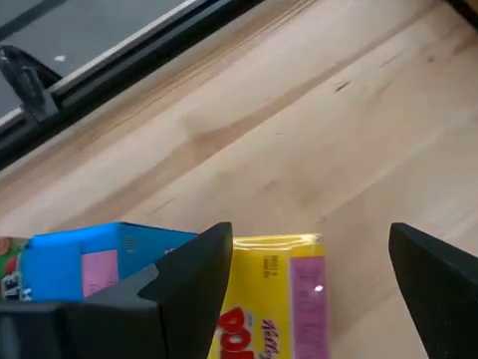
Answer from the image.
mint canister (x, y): Not in frame.
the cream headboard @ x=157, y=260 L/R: Not in view.
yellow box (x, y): x=275, y=295
